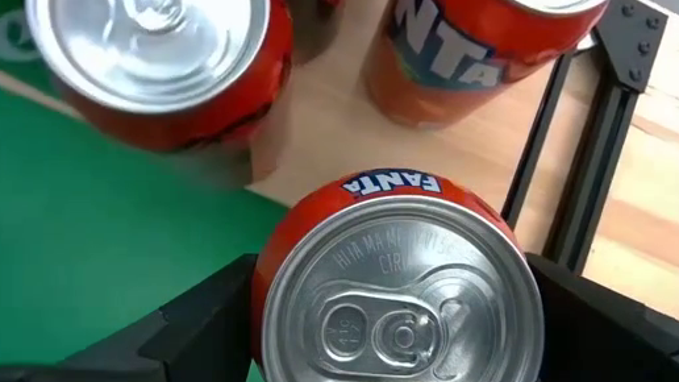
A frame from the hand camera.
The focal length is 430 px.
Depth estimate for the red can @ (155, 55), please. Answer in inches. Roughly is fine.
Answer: 4 in
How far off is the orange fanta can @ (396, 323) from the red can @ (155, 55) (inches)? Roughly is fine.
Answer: 3 in
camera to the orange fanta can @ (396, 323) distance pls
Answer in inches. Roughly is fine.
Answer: 3 in
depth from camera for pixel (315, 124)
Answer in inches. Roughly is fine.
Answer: 9 in
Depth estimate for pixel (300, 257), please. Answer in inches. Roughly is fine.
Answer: 3 in
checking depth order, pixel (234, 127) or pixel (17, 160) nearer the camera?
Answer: Pixel (234, 127)
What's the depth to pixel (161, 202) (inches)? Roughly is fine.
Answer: 10 in
